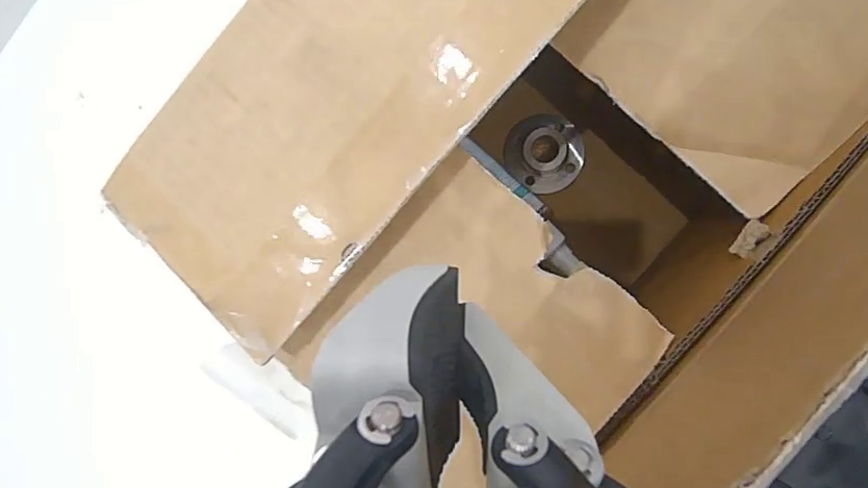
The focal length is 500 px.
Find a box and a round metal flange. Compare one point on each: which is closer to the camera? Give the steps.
Box: pixel (795, 123), depth ≈ 21.1 cm
Round metal flange: pixel (541, 150), depth ≈ 35.0 cm
Comparison: 21.1 < 35.0
Closer to the camera: box
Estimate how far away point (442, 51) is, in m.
0.19
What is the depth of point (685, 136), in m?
0.22
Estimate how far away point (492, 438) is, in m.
0.09
